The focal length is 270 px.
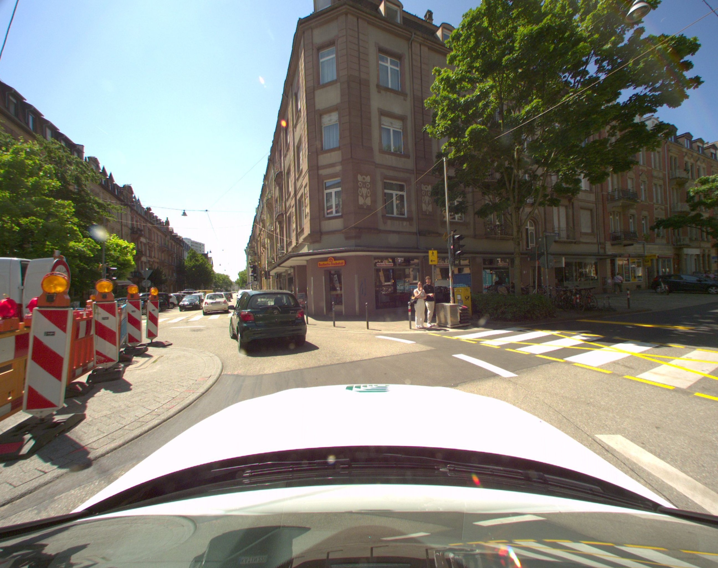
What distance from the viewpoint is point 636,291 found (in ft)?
74.5

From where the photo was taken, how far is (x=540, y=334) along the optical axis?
25.1 ft

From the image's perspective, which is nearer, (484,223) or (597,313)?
(597,313)

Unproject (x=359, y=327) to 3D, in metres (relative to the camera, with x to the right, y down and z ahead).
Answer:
(-0.17, 1.71, 10.33)

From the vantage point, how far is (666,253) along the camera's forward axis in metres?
27.9

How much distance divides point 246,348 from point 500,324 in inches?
336

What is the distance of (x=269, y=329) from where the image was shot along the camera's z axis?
246 inches

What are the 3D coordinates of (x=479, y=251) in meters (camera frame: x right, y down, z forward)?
(7.45, -2.00, 17.39)

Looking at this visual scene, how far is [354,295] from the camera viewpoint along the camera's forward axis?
13.7 meters

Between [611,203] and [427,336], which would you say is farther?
[611,203]

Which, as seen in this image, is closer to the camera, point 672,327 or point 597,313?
point 672,327

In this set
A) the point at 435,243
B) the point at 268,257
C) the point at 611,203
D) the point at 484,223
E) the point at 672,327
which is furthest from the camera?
the point at 268,257

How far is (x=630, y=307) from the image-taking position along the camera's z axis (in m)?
12.4

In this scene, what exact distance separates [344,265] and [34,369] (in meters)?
11.2

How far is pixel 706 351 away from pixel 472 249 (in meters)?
12.3

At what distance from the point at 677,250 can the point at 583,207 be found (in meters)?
17.4

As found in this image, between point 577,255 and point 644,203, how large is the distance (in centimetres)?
1508

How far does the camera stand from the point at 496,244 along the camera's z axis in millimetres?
18146

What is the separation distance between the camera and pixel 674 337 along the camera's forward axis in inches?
262

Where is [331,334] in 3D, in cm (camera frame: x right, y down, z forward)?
(-107, 171, 893)

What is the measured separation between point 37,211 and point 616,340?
2375cm

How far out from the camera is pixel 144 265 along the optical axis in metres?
51.6

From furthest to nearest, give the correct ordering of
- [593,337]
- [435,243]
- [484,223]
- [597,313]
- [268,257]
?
[268,257] > [484,223] > [435,243] > [597,313] > [593,337]
